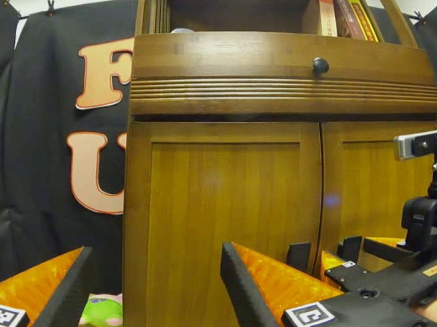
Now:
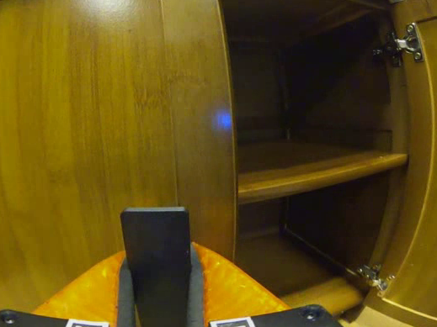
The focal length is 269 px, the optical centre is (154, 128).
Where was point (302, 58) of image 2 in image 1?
hidden
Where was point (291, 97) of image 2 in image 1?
hidden
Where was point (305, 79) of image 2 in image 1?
hidden
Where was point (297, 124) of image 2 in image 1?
hidden
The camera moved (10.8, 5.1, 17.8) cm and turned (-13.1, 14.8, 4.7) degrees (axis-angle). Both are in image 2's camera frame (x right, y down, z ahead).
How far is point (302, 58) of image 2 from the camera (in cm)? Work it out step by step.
Same point in image 1: hidden, so can't triangulate
Depth ≈ 45.1 cm
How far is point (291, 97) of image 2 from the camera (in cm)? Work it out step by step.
Same point in image 1: hidden, so can't triangulate
Depth ≈ 51.2 cm
